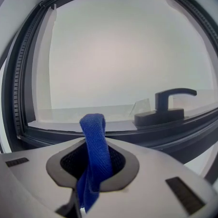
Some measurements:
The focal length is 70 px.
Input: Guess how far the blue cloth at (x=94, y=151) is from the lens.
Output: 0.070 m
Input: Straight-line distance, pixel (x=151, y=146) to the blue cloth at (x=94, y=151)?
Output: 0.089 m
Input: Let me know the depth of pixel (x=140, y=55).
Output: 0.153 m
Input: How far from the camera would you say pixel (x=144, y=72) is?
Output: 0.158 m
Input: Roughly how far is pixel (x=148, y=98) from pixel (x=140, y=55) in the actual scene?
Output: 0.108 m
Input: How far off is pixel (x=41, y=107) from whoever took this picture?
Output: 0.186 m
Input: How far does pixel (x=40, y=47) lie from the point of view of this shot?
Output: 0.160 m
